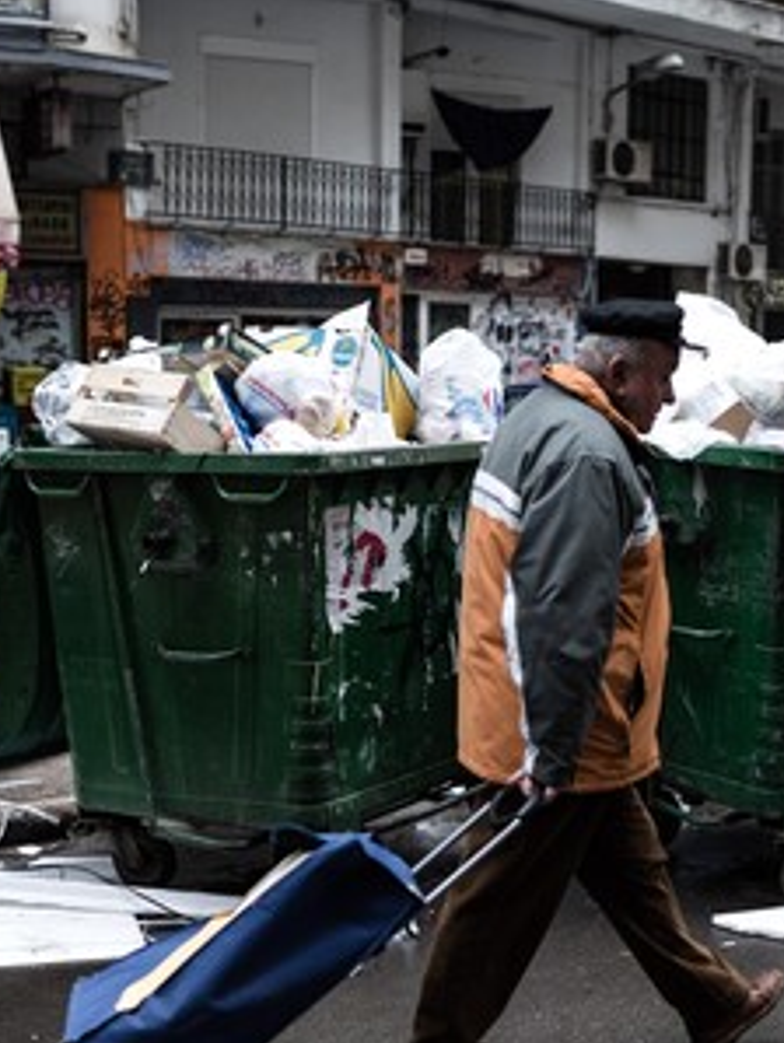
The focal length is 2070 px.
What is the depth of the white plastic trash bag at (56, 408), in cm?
654.3
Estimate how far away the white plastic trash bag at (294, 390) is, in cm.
639.8
